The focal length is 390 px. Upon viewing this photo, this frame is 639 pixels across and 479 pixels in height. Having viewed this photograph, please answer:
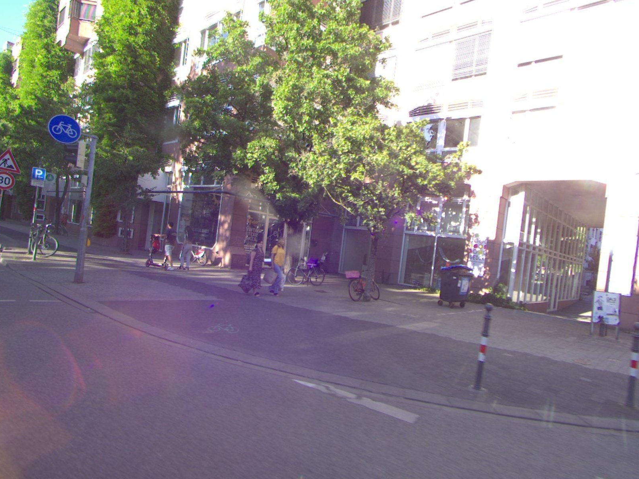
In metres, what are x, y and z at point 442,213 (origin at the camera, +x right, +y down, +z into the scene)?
(5.96, -1.20, 18.81)

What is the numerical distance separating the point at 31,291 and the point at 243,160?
639 centimetres

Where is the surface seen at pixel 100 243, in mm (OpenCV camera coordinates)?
(-12562, 238, 23449)

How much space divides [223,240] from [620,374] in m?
15.0

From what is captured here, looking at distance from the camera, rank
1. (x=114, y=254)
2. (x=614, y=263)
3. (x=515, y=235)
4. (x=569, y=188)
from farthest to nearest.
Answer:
(x=114, y=254) > (x=515, y=235) > (x=569, y=188) > (x=614, y=263)

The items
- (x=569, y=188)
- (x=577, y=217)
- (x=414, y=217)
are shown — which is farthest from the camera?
(x=577, y=217)

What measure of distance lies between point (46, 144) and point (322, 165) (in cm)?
2231

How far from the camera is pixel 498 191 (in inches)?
632

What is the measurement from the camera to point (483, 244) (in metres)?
16.2

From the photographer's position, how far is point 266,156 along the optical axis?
12034 millimetres

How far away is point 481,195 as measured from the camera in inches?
651

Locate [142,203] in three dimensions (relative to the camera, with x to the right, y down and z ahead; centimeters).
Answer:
(-810, -156, 1868)

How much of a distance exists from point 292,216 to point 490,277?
8.49m

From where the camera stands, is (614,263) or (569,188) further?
(569,188)

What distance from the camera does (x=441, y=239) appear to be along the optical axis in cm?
1891

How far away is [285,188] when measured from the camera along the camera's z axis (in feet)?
42.2

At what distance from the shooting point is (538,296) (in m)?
18.8

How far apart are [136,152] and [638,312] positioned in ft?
69.6

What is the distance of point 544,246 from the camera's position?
18906 mm

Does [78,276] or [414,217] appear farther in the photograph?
[414,217]

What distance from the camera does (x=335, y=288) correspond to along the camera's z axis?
15962mm

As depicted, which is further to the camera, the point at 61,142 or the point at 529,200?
the point at 529,200

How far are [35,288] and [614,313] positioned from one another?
14.5m
